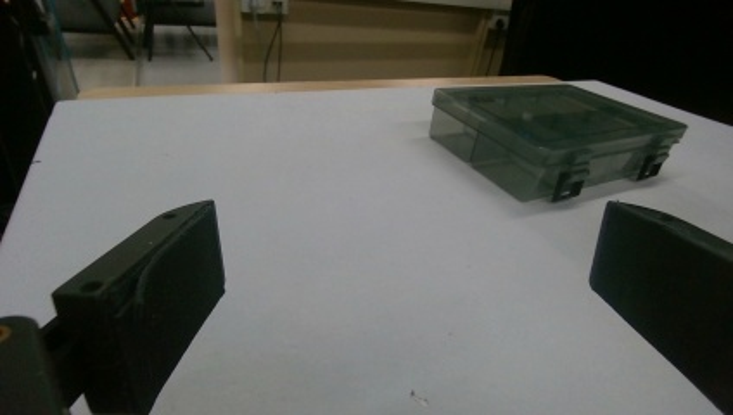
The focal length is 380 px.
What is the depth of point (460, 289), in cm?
20.2
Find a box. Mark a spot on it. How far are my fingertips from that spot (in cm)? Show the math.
Where the fingertips would meet: at (399, 214), depth ≈ 11.2 cm
Box: at (550, 139), depth ≈ 28.2 cm
Forward = object depth - fingertip depth = 28.2 - 11.2 = 17.0 cm
Right of the fingertips ≈ 12.9 cm
Down from the fingertips ≈ -5.4 cm
Straight-line distance = √(forward² + right² + down²) = √(17.0² + 12.9² + (-5.4)²) = 22.0 cm
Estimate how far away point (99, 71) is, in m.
2.492
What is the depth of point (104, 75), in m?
2.440
